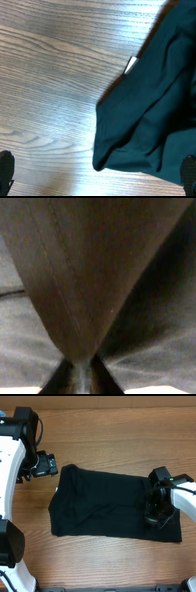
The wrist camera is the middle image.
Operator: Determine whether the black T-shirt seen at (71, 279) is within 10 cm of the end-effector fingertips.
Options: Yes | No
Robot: Yes
